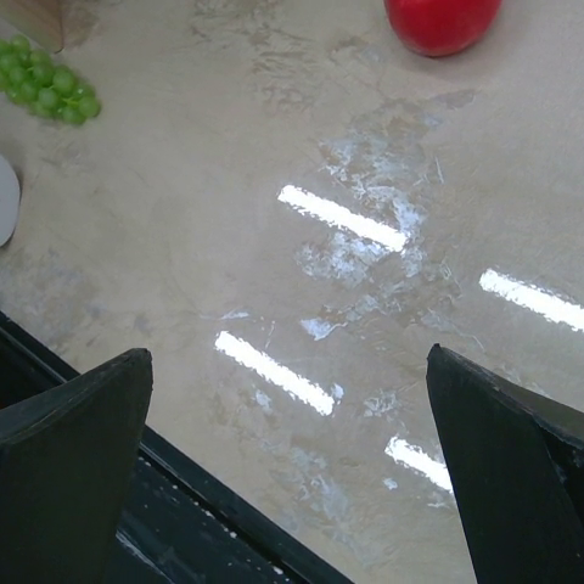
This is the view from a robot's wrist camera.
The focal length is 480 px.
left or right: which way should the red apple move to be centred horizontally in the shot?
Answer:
left
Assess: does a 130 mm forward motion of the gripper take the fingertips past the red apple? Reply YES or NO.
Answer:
NO
